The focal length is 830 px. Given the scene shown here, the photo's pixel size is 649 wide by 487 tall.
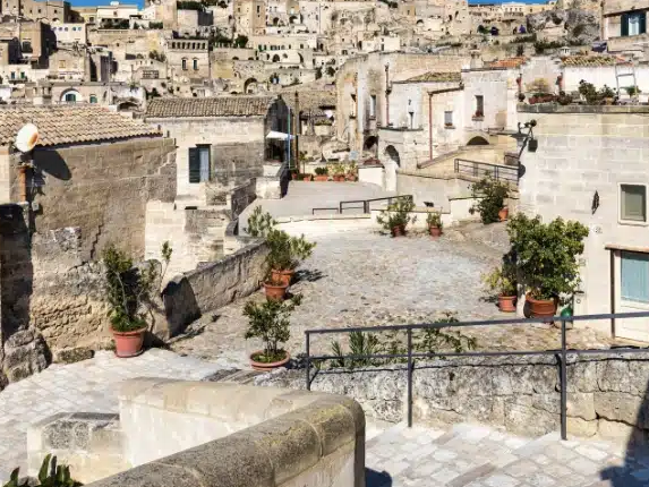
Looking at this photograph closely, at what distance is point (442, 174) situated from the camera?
3080cm

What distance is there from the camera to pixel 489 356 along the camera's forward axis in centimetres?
813

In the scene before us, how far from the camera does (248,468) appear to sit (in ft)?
12.6

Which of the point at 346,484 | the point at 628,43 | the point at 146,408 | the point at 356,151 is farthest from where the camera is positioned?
the point at 356,151

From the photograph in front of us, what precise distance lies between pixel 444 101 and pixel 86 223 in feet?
91.0

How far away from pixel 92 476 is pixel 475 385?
3581 millimetres

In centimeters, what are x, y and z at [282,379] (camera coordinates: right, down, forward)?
(-49, 159, 974)

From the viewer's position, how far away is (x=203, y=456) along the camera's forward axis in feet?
12.2

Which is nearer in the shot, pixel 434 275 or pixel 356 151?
pixel 434 275

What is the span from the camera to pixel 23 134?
14.9 m

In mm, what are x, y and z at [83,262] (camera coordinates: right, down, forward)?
(-3757, 286, 13038)

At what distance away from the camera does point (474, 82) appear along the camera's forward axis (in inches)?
1550

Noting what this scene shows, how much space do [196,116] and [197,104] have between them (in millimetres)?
1279

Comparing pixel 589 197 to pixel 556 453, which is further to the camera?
pixel 589 197

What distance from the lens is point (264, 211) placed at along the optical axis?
27.3 meters

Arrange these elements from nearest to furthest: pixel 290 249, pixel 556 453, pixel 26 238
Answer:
1. pixel 556 453
2. pixel 26 238
3. pixel 290 249

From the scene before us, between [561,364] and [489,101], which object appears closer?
[561,364]

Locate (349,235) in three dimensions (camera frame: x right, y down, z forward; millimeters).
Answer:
(711, -245, 23484)

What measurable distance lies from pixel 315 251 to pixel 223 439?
16984 millimetres

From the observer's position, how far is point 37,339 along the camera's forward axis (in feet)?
40.7

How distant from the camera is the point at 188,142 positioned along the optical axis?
31787 millimetres

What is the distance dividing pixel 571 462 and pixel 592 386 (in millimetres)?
747

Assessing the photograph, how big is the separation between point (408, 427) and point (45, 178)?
9.86 meters
